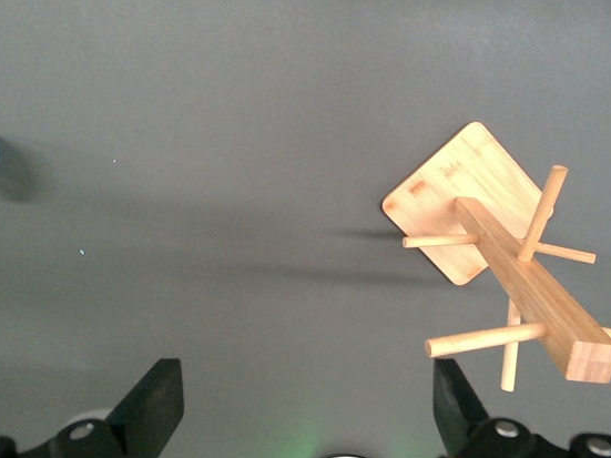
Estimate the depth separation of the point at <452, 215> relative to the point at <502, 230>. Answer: 0.137 m
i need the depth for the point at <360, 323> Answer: 0.616 m
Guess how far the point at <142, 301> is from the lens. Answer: 0.656 m
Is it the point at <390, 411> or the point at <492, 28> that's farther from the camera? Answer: The point at <390, 411>
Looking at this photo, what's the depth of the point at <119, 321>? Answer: 0.673 m
